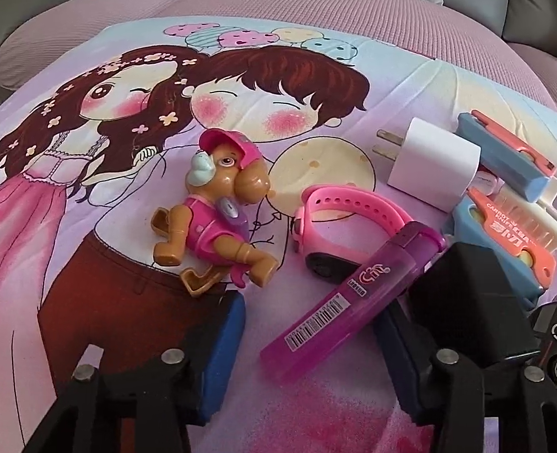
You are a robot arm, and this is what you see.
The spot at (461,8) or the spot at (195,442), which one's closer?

spot at (195,442)

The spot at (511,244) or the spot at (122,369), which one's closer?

spot at (122,369)

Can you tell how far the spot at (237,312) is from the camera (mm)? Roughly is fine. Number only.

108

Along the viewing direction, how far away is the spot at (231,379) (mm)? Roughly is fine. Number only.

106

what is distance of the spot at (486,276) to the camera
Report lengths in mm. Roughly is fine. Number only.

93

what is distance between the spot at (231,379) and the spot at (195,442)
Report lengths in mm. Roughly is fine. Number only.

30

